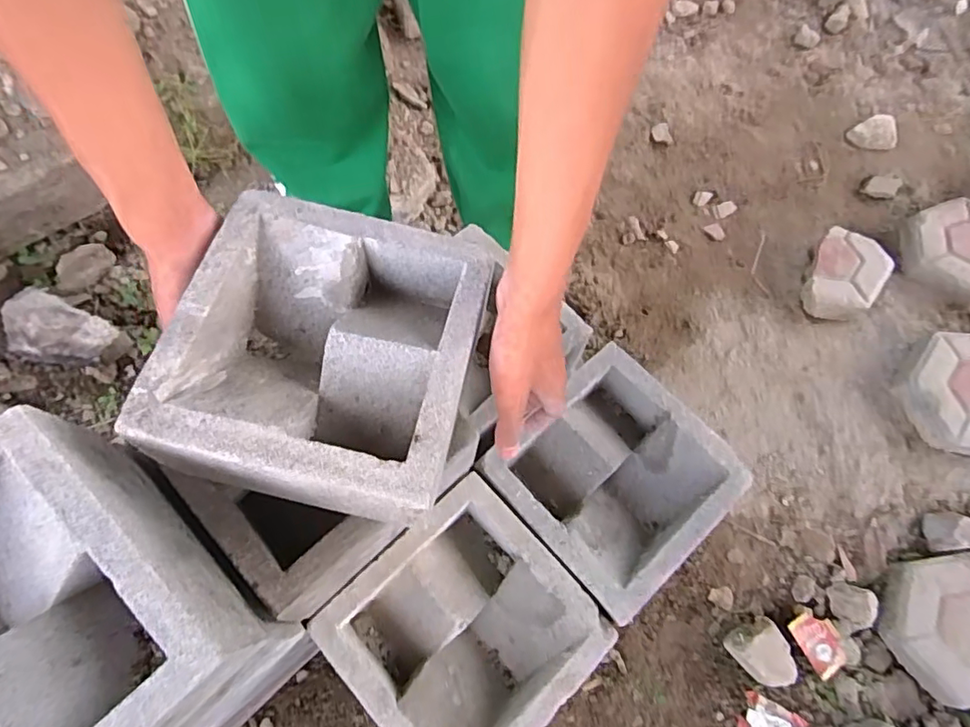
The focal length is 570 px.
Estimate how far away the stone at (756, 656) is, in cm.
82.3
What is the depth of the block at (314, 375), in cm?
40.6
